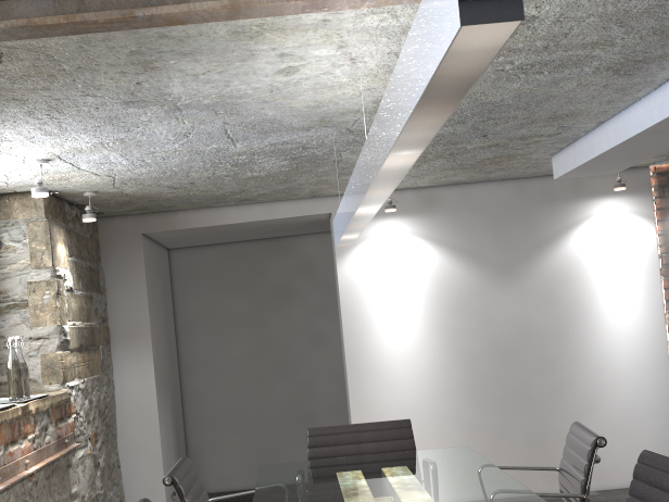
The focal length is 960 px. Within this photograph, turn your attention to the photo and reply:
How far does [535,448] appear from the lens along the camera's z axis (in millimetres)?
6490

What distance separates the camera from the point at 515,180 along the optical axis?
6.62 m

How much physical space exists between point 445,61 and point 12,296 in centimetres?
428

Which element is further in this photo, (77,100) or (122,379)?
(122,379)

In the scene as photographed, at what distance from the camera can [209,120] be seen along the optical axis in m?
3.85

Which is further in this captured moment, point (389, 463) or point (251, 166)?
point (251, 166)

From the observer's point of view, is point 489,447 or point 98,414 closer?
point 98,414

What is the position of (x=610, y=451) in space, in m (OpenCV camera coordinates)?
(1.86, 1.35, 6.51)

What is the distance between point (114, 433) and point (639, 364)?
3548 millimetres

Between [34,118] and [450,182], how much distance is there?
137 inches

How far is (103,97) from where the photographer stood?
3.32 metres

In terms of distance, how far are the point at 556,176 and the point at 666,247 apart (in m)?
1.26

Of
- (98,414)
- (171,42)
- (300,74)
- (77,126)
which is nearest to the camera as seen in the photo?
(171,42)

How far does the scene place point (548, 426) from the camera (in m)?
6.51

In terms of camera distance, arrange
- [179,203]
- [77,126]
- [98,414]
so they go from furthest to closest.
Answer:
[179,203], [98,414], [77,126]

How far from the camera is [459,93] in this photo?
4.75 ft

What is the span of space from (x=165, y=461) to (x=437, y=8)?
5.71 m

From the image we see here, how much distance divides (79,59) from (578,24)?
1527mm

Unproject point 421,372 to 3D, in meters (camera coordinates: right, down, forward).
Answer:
(0.59, 0.82, 6.50)

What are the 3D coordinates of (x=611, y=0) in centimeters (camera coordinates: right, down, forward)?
(79, -72, 284)

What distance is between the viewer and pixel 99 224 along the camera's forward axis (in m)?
6.47

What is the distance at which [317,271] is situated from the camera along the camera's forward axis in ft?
25.9

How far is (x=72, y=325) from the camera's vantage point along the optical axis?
5340 millimetres
